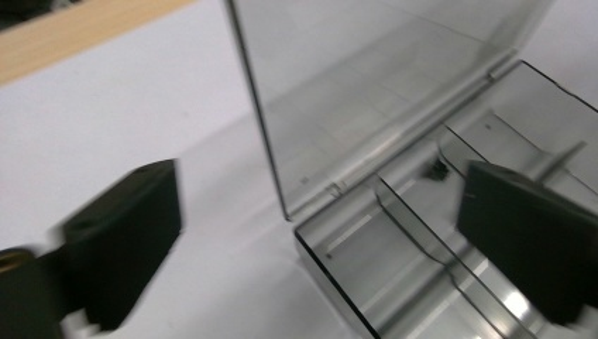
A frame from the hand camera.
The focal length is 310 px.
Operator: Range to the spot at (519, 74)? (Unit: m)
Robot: 0.195 m
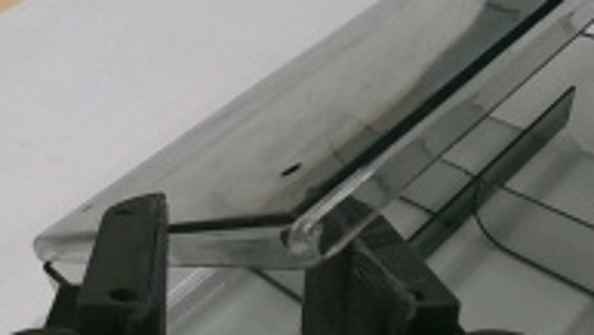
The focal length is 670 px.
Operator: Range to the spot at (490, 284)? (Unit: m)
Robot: 0.220 m
